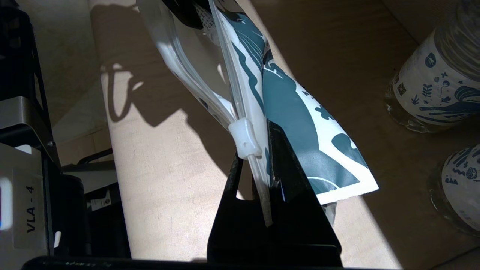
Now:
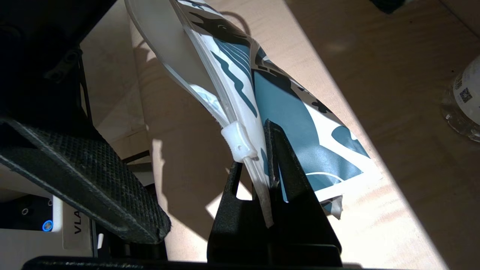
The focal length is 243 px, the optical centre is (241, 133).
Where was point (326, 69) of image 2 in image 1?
[286, 64]
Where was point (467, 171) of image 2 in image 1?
[403, 156]
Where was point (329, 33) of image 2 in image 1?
[290, 30]
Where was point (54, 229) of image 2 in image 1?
[3, 227]
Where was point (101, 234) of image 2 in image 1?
[58, 232]
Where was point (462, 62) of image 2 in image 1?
[402, 62]
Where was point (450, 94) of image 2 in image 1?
[390, 89]
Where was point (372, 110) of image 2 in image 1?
[327, 103]
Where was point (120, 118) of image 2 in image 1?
[82, 114]
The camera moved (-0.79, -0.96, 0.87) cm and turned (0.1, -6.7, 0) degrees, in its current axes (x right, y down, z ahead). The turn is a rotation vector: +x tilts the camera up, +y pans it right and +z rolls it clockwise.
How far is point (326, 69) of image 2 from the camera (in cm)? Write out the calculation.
Match in image 1: (286, 64)
Lens distortion: small
Corrected for the turn = (286, 64) rotated by (-0.1, 6.7, 0) degrees = (316, 62)
Parallax in x = 316 − 326 = -10 px
Pixels from centre = 316 − 241 = 75 px
Depth = (focal length × move right − pixels from centre × move ahead) ÷ parallax = (243 × (-0.79) − 75 × 0.87) ÷ (-10) = (-191.97 − 65.25) ÷ (-10) = -257.22 ÷ (-10) = 25.7 cm
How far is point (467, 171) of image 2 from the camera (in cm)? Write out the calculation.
Match in image 1: (403, 156)
Lens distortion: small
Corrected for the turn = (403, 156) rotated by (-0.1, 6.7, 0) degrees = (448, 159)
Parallax in x = 448 − 467 = -19 px
Pixels from centre = 448 − 241 = 207 px
Depth = (focal length × move right − pixels from centre × move ahead) ÷ parallax = (243 × (-0.79) − 207 × 0.87) ÷ (-19) = (-191.97 − 180.09) ÷ (-19) = -372.06 ÷ (-19) = 19.6 cm
